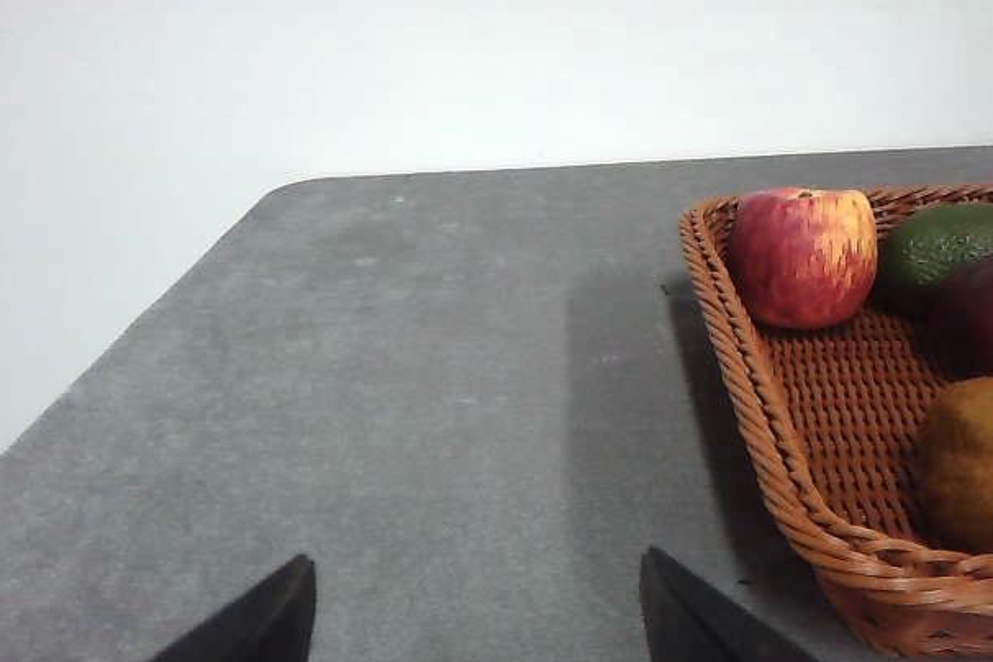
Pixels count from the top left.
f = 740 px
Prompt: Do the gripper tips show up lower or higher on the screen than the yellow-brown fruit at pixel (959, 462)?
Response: lower

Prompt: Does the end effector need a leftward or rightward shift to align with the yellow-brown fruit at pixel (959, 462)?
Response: right

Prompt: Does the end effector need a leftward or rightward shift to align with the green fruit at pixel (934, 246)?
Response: right

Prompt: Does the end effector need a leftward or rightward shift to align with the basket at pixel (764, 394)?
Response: right

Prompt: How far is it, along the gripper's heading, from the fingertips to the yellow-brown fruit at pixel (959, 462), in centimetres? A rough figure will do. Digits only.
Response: 12

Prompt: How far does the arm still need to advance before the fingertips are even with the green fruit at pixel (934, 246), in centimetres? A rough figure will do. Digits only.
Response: 26

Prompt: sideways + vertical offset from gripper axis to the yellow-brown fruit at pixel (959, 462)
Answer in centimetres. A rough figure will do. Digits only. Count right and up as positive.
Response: [16, -4]

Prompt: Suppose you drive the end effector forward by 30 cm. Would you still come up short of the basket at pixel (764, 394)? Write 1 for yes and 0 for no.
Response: 0

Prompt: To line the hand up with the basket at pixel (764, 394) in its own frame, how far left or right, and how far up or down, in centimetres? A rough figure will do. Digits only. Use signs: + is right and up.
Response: [10, -2]

